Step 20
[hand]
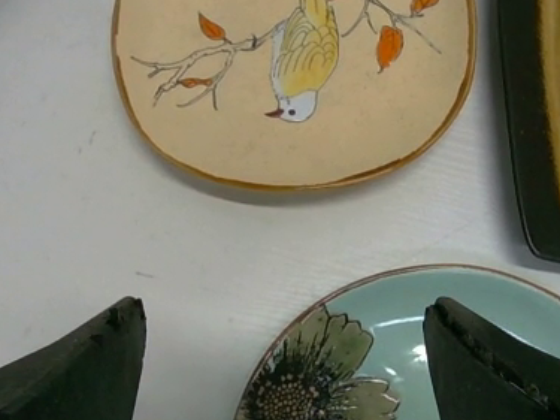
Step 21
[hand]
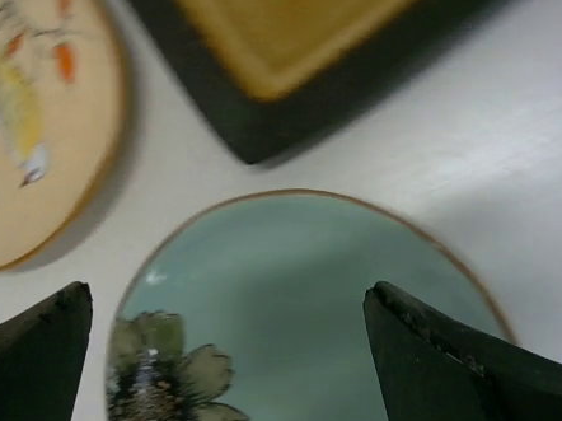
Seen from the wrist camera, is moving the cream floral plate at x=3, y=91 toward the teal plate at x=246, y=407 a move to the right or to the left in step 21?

right

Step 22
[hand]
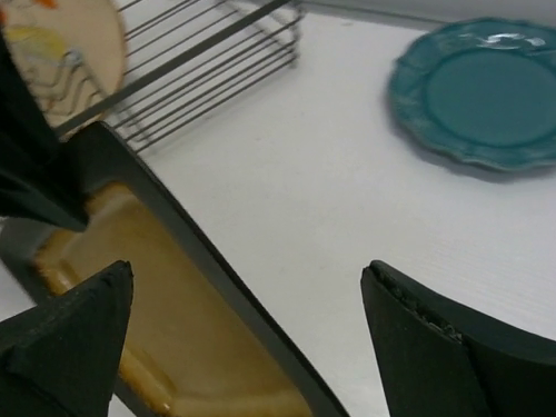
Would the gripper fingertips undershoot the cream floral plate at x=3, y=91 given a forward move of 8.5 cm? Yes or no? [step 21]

yes

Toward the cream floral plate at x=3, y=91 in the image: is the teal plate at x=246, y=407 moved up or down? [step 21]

up

